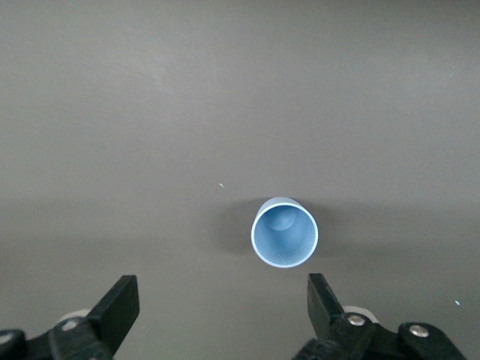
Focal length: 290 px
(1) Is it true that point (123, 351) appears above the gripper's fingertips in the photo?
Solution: no
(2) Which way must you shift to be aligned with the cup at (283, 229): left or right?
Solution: right
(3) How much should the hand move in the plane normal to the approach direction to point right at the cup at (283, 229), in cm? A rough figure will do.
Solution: right 7 / down 3
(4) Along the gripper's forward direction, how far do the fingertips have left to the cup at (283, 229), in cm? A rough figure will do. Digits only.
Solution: 28
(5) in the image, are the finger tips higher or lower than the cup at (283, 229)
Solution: lower
